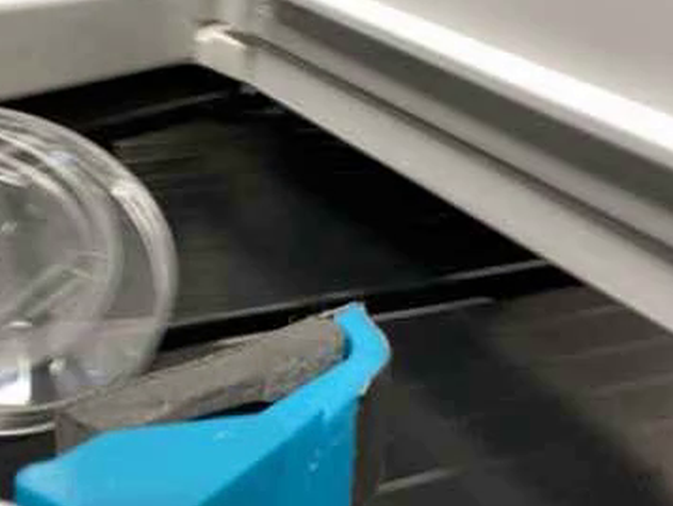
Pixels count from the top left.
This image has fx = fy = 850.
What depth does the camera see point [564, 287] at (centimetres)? 29 cm.
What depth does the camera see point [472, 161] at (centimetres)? 25 cm.
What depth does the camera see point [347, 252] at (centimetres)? 30 cm.
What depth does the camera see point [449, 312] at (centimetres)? 27 cm.
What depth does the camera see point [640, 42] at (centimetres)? 20 cm.
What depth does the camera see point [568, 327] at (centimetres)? 27 cm.
